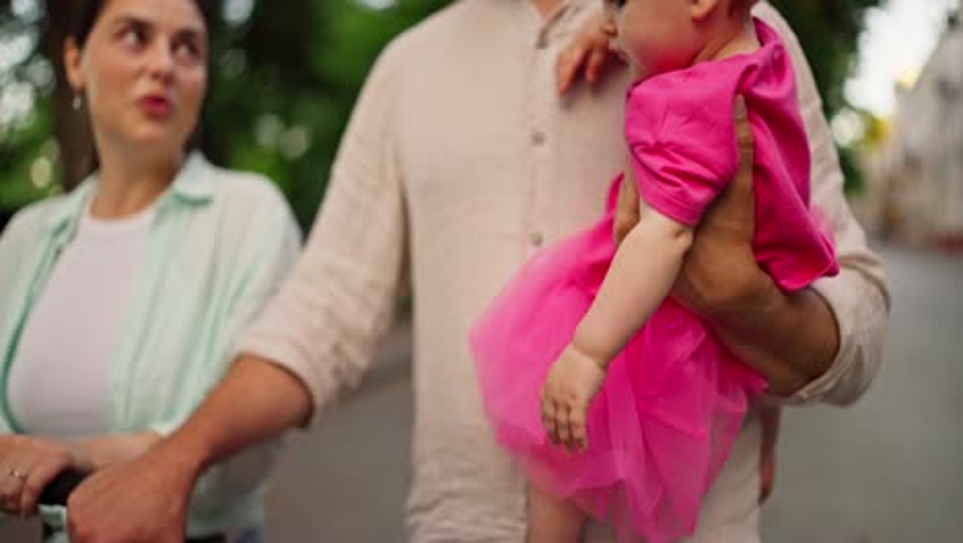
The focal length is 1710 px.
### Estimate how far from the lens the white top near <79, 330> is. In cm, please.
226.7 centimetres or so.

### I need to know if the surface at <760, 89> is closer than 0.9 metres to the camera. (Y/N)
N

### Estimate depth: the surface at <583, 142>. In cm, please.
It's about 198.1 centimetres away.

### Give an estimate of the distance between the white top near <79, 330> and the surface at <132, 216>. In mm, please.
About 191 millimetres apart.

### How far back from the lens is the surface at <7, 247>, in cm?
It's roughly 235.4 centimetres from the lens.

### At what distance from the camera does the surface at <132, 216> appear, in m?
Close to 2.370 metres.

